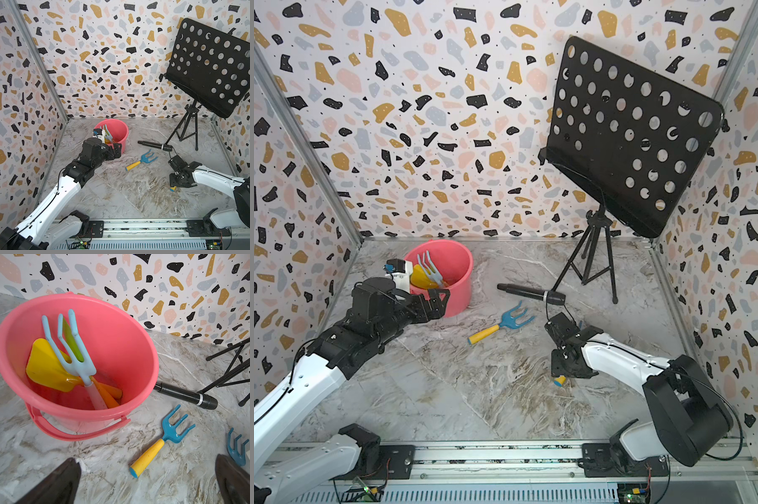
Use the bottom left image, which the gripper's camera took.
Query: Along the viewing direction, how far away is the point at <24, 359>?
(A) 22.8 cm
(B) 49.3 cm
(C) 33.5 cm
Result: A
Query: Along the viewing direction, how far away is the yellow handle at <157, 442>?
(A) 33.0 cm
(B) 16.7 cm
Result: A
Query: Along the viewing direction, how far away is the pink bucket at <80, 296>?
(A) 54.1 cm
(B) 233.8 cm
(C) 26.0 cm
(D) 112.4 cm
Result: C
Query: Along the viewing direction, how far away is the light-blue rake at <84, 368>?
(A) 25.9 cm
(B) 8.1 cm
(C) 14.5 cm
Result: A
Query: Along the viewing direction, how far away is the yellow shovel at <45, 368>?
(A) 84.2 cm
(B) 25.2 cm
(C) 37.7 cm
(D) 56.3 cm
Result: B
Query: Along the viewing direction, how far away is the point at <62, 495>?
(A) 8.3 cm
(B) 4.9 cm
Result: A
